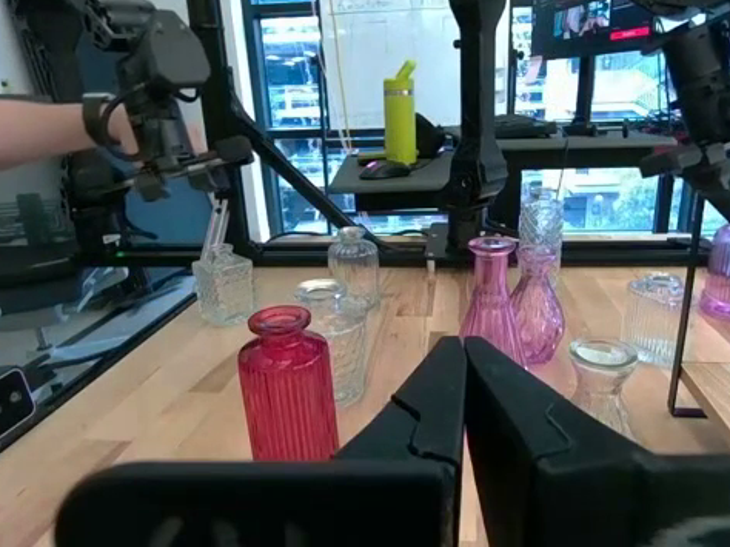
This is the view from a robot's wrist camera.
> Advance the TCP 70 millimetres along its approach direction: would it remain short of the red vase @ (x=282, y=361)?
Yes
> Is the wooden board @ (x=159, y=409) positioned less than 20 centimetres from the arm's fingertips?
No
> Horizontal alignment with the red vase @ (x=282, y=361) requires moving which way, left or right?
Confirmed: left.
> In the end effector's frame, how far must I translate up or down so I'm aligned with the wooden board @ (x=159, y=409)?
Shift 207 millimetres down.
